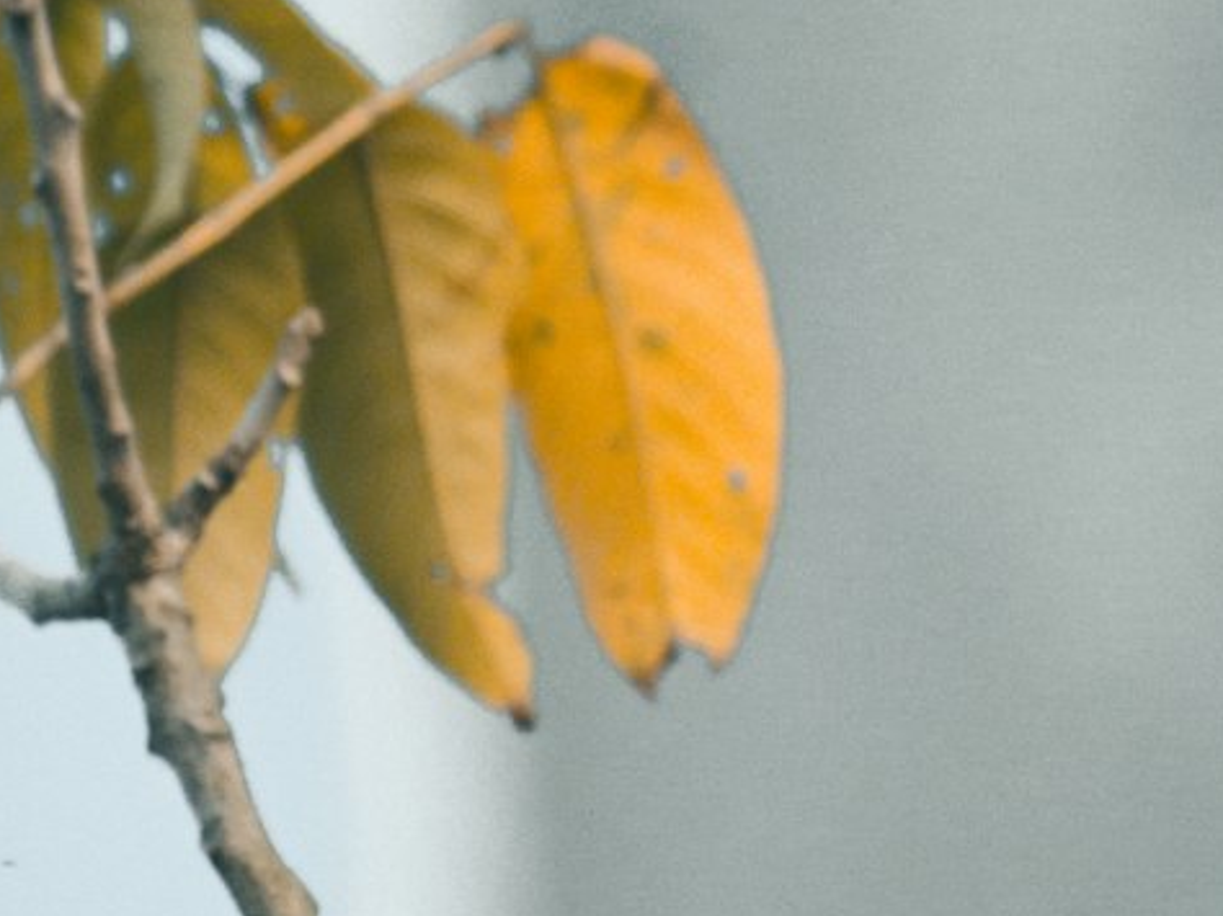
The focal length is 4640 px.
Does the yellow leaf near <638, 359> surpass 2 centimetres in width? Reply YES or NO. YES.
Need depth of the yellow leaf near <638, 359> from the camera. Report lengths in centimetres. 66.1
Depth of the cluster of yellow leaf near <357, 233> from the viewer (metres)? 0.653
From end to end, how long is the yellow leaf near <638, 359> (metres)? 0.087
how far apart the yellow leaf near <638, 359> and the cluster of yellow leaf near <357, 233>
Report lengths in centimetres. 4.5
